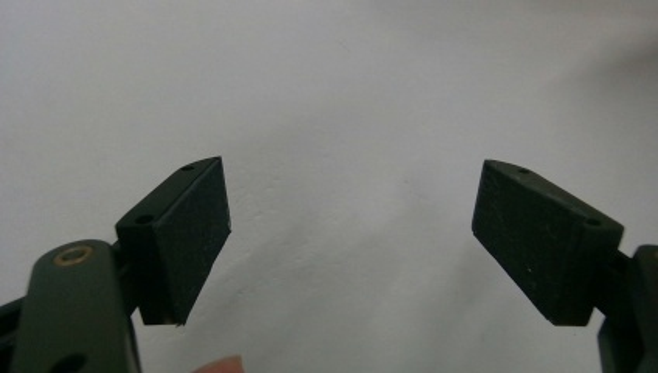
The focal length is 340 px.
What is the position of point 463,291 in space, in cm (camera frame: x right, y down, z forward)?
(4.8, 3.8, 12.1)

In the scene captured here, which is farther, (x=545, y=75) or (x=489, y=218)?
(x=545, y=75)

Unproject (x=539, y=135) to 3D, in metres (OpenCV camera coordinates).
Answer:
(0.099, -0.024, 0.157)

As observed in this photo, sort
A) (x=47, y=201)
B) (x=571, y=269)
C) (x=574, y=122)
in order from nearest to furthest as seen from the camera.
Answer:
(x=571, y=269)
(x=47, y=201)
(x=574, y=122)

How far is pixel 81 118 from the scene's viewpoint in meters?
0.157

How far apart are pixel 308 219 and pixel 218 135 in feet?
0.194

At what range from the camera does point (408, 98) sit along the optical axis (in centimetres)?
16.7

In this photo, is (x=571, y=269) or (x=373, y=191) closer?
(x=571, y=269)

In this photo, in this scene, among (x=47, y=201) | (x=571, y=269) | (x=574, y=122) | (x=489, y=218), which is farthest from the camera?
(x=574, y=122)

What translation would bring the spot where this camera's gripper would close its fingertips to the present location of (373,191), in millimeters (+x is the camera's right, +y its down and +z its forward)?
(8, 0, 29)

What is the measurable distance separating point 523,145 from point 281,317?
13.0 cm

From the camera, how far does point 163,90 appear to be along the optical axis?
0.546 ft

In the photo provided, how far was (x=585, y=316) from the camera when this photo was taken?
0.247 ft

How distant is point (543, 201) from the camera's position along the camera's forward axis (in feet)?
0.257

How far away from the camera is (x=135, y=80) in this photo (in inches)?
6.70

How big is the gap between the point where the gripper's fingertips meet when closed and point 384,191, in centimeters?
3.2

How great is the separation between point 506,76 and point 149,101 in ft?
0.597

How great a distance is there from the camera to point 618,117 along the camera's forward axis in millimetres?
164

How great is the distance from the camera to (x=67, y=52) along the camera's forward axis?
0.588 feet

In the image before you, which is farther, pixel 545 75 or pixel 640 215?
pixel 545 75

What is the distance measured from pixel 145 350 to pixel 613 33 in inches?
11.12

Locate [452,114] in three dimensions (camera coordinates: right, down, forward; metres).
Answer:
(0.060, -0.035, 0.163)

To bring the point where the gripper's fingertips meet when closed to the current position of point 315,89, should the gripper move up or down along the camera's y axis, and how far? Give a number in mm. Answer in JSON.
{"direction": "up", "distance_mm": 51}

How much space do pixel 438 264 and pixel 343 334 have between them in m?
0.043

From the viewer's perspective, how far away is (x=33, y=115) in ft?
0.515

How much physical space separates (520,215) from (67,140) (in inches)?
7.13

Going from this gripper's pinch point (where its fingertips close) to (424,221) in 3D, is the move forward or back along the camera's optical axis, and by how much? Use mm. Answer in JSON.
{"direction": "forward", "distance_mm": 23}
